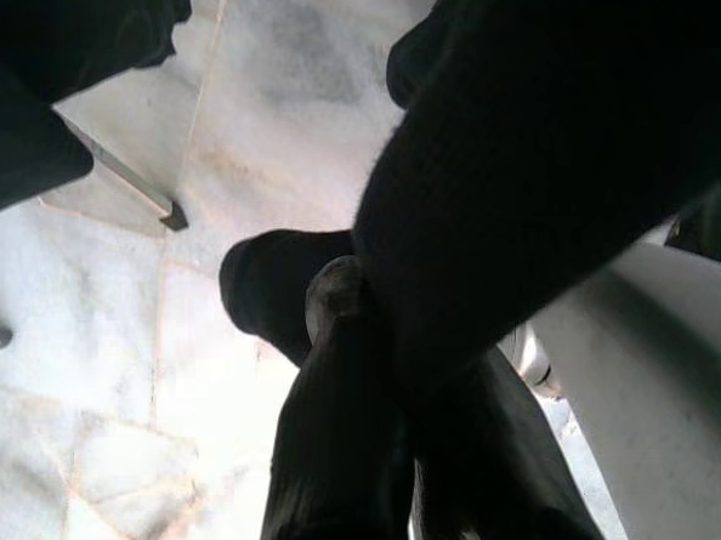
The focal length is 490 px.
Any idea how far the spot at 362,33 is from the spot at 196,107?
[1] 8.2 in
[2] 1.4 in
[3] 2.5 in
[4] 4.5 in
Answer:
[1]
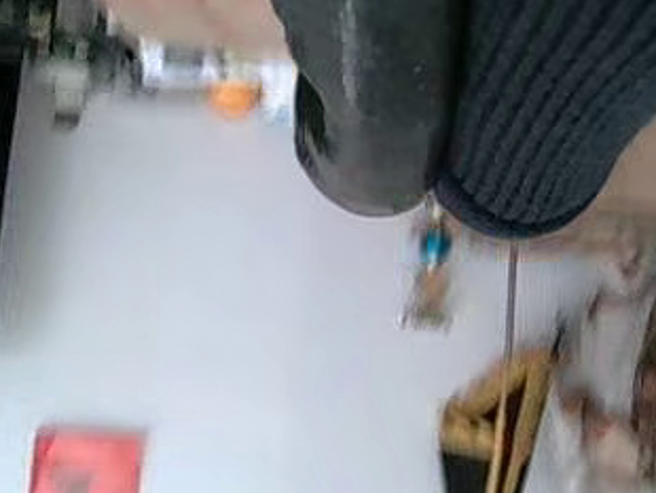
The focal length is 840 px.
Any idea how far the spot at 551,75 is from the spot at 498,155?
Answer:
0.4 in
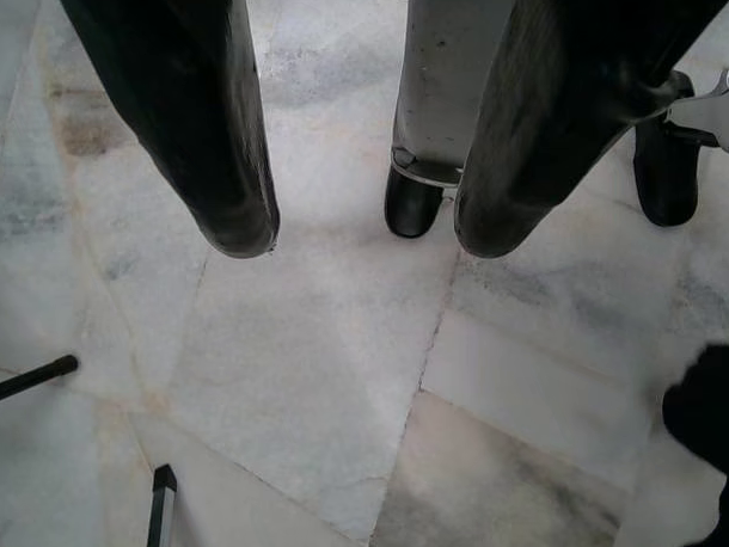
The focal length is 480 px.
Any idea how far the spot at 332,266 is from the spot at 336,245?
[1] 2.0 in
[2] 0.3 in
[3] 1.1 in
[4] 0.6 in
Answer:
[3]
